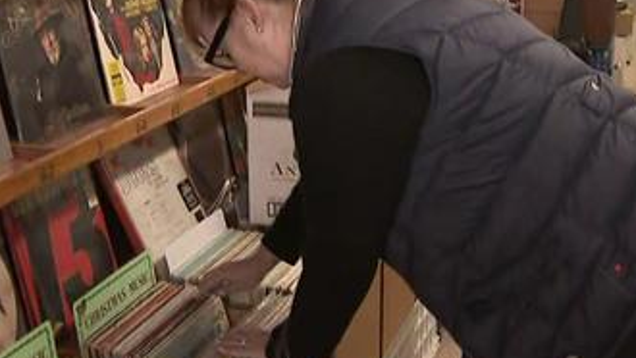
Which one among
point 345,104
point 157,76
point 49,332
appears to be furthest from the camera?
point 157,76

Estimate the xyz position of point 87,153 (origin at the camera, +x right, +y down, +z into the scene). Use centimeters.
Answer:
(-37, -4, 151)

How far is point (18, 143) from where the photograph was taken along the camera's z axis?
150 cm

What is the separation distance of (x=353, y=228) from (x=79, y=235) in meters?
0.71

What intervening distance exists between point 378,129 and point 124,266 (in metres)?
0.79

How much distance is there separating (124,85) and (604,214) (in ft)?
3.03

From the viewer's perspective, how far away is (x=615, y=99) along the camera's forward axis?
132cm

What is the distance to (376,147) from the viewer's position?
1.16 m

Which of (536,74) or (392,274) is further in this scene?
(392,274)

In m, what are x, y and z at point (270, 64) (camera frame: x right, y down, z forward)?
(-0.07, -0.16, 1.32)

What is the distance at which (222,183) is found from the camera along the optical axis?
219cm

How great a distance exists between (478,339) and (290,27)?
1.68 feet

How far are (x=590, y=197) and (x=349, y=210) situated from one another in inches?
13.0

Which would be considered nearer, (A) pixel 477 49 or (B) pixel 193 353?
(A) pixel 477 49

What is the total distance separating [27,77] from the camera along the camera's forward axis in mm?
1522

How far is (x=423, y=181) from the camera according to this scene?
47.7 inches

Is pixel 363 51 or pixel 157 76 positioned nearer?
pixel 363 51

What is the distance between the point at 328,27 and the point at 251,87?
1006mm

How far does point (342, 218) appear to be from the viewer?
119cm

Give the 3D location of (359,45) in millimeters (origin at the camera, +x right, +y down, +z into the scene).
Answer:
(51, -166, 1168)

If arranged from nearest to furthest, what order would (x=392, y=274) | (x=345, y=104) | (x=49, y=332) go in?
(x=345, y=104), (x=49, y=332), (x=392, y=274)

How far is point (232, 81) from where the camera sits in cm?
203

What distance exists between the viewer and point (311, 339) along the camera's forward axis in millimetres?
1316
